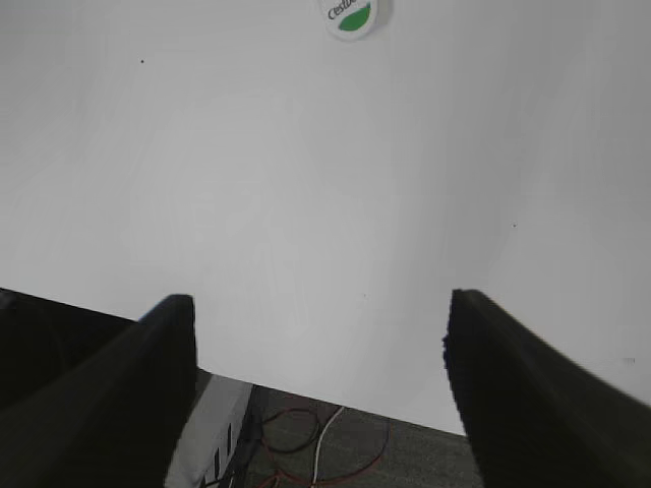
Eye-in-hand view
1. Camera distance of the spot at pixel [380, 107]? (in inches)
11.5 in, roughly.
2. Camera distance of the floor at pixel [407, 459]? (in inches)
42.1 in, roughly.
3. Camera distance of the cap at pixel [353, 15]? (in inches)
10.5 in, roughly.
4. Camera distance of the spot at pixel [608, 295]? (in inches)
12.5 in, roughly.
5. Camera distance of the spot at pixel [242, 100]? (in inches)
11.6 in, roughly.
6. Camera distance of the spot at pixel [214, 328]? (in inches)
13.1 in, roughly.
